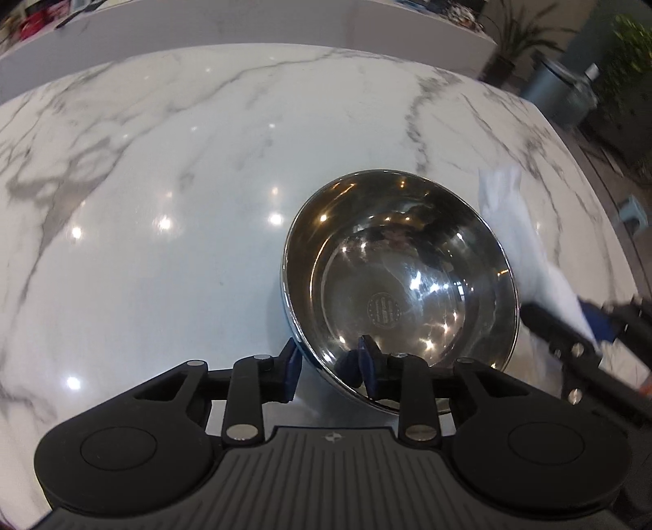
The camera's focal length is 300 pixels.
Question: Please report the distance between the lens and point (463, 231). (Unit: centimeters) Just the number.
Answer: 16.7

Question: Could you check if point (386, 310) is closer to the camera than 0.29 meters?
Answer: Yep.

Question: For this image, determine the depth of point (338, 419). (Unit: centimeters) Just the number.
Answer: 16.9

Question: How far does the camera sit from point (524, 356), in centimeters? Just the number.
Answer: 21.3

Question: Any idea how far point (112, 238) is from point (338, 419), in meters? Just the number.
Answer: 0.203

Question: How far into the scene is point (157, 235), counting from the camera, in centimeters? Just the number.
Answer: 19.3

